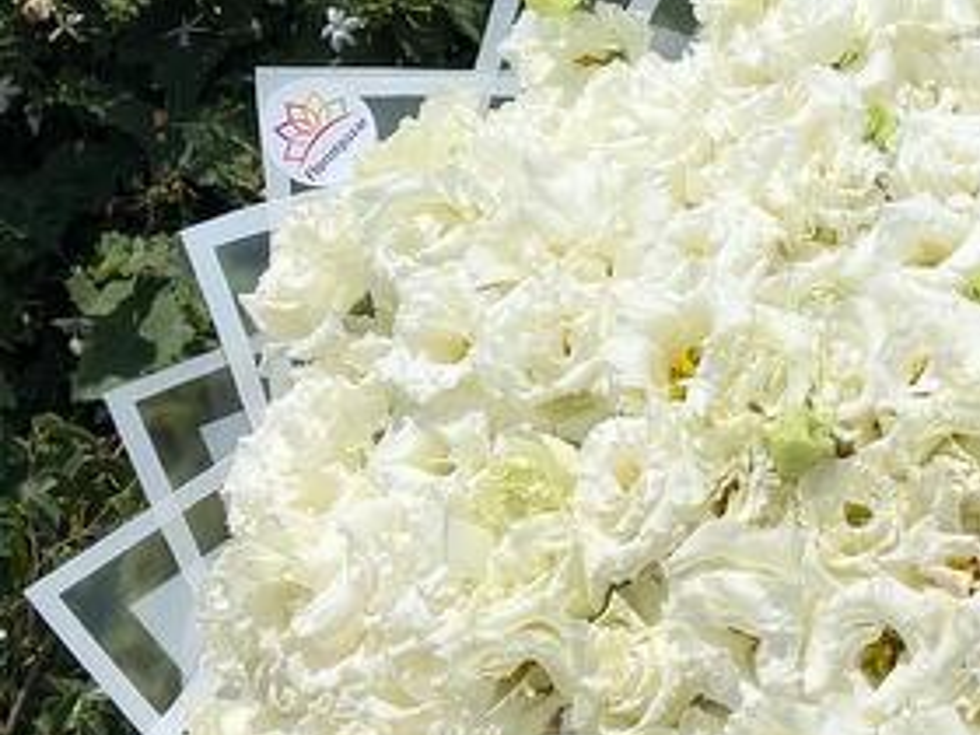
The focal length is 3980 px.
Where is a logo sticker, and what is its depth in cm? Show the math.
Pixel: (316, 134)
Edges: (264, 131), (376, 134)
Apparent size = √((376 - 264)² + (134 - 131)²) = 112 px
Physical size ≈ 5.3 cm
Distance from the camera = focal length × physical size / apparent size = 3980 × 5.3 / 112 = 188.3 cm
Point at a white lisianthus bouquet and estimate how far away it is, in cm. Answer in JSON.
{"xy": [904, 694], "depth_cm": 151.7}
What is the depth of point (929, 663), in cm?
151.6
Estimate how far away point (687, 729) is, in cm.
155.6
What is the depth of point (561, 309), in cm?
163.4
